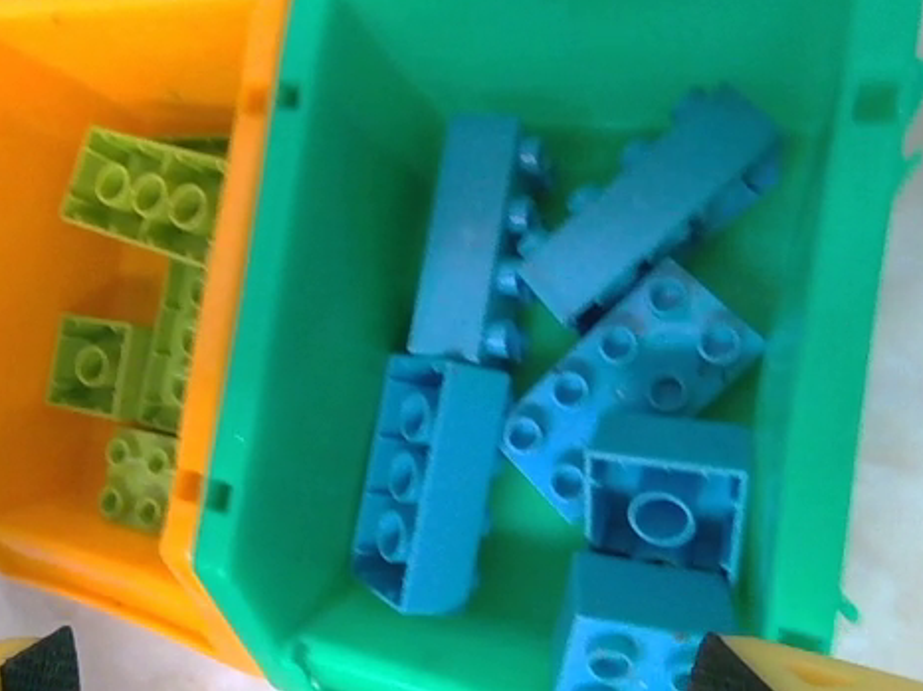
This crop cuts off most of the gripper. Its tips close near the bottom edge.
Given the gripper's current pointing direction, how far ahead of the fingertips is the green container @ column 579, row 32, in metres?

The forward distance from the fingertips along the approach axis to the green container @ column 579, row 32 is 0.118 m.

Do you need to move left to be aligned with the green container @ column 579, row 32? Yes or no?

No

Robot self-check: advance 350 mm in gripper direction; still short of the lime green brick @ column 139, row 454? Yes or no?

No

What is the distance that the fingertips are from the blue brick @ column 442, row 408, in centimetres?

The blue brick @ column 442, row 408 lies roughly 10.4 cm from the fingertips.

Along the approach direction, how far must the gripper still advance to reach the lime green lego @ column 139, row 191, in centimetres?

To be level with the lime green lego @ column 139, row 191, the gripper must still advance 17.3 cm.

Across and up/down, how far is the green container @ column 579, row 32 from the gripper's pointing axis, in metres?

The alignment correction needed for the green container @ column 579, row 32 in the gripper's frame is 0.045 m to the right and 0.068 m up.

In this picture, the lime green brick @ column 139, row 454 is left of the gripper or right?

To line up with the lime green brick @ column 139, row 454, the gripper must shift left.

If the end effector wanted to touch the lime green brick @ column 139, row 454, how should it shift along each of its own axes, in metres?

In the end effector's frame, the offset from the fingertips to the lime green brick @ column 139, row 454 is 0.076 m to the left, 0.058 m down and 0.148 m forward.

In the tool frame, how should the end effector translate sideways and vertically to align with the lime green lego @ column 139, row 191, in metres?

The in-plane displacement from the gripper axis to the lime green lego @ column 139, row 191 amounts to 0.072 m to the left and 0.021 m up.

